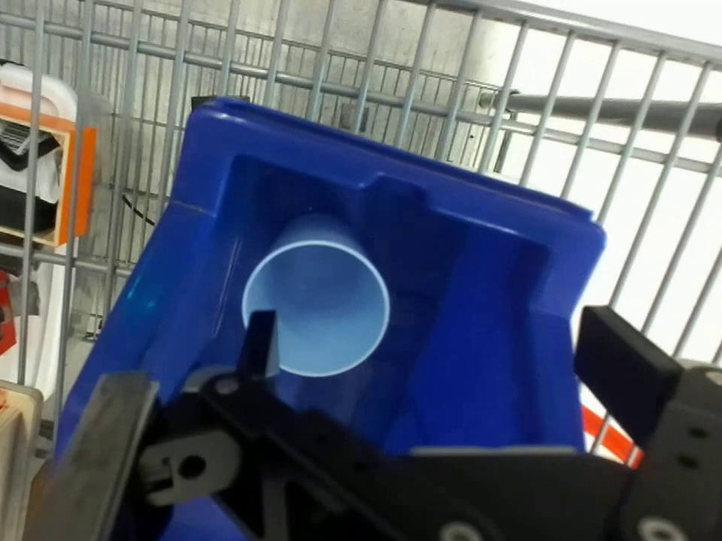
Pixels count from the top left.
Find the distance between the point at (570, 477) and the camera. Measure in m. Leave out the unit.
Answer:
0.092
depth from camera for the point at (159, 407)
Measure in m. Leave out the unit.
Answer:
0.111
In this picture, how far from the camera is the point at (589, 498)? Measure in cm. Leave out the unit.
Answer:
8.7
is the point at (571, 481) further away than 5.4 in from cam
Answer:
Nope.
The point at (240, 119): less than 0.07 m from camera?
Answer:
Nope.
